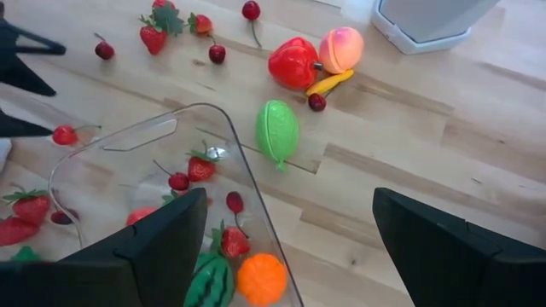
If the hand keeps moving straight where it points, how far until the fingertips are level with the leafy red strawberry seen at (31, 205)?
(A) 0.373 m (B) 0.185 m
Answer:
(B)
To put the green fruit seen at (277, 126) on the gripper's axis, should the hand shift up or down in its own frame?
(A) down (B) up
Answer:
(A)
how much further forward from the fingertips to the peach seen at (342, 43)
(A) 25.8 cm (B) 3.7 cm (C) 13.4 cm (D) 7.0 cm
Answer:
(A)
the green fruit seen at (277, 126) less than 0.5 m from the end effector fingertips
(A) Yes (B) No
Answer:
(A)
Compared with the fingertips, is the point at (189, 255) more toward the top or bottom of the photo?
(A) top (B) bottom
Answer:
(B)
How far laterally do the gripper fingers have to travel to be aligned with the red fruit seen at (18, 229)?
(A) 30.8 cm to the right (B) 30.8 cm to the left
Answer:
(B)
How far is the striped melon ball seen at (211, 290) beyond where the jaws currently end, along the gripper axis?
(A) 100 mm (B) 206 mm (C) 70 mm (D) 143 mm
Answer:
(A)
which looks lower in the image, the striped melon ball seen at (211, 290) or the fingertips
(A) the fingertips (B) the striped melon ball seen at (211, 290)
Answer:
(B)
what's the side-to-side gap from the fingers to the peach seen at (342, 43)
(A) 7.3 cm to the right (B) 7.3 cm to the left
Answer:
(A)
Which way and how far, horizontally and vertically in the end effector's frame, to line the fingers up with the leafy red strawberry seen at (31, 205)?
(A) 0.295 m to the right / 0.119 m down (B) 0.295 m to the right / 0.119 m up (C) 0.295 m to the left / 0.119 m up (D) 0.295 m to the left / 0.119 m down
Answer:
(D)
